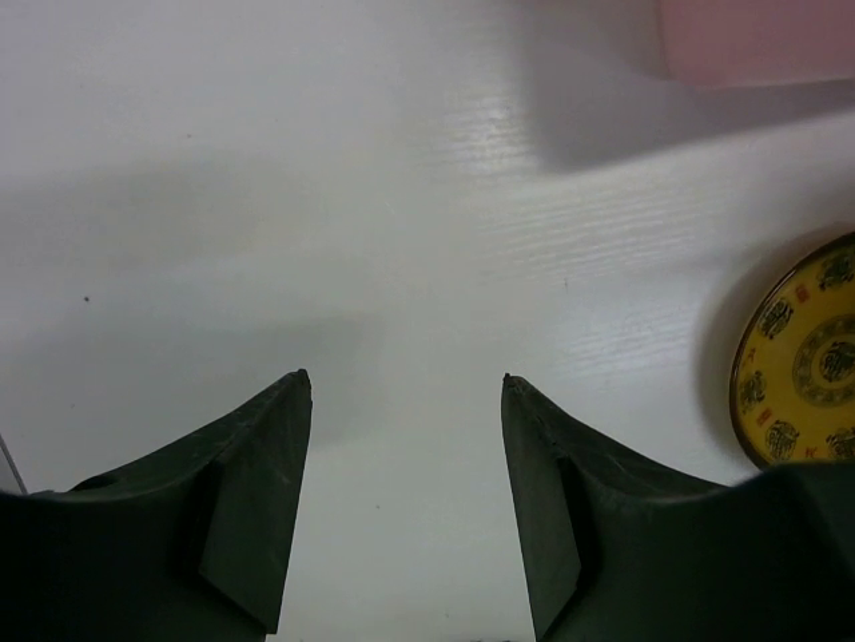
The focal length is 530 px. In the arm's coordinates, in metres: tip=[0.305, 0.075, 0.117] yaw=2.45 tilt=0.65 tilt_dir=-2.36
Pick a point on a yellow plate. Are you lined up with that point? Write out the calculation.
Yellow plate: at (802, 361)
Where the gripper would land, going straight down: (400, 310)
Gap right in the picture: about 0.218 m
Gap up in the picture: about -0.035 m
Picture right, in the arm's axes = (cos(yaw), sin(yaw)) = (cos(2.45), sin(2.45)) = (-0.770, 0.638)
Picture up, in the arm's axes = (-sin(yaw), cos(yaw)) = (-0.638, -0.770)
Move = gap right * picture right + gap up * picture up = 0.218 * (-0.770, 0.638) + (-0.035) * (-0.638, -0.770) = (-0.146, 0.166) m
Goal = tip + move = (0.305, 0.075) + (-0.146, 0.166) = (0.159, 0.241) m
Distance to move = sqrt((-0.146)^2 + 0.166^2) = 0.221 m
Lined up (within 0.02 m)? 0.221 >= 0.02, so no
